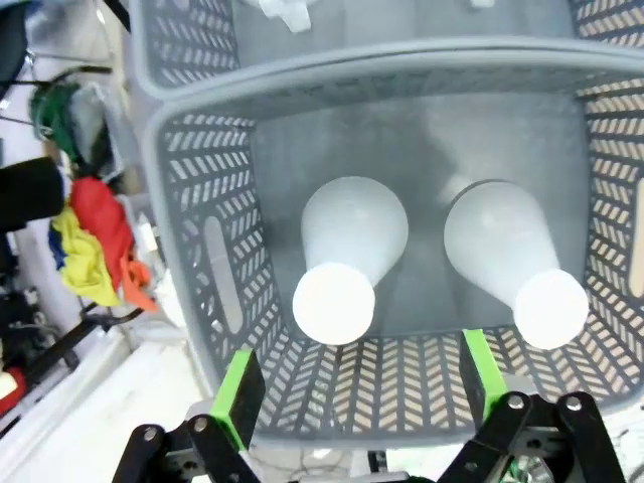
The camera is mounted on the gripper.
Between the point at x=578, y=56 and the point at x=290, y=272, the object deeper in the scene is the point at x=290, y=272.
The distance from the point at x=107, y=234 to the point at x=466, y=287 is 122 cm.
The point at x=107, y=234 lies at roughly 113 cm from the camera.
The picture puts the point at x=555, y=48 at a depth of 12 cm.
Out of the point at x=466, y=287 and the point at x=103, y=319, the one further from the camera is the point at x=103, y=319.
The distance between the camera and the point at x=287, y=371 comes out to 29 cm.
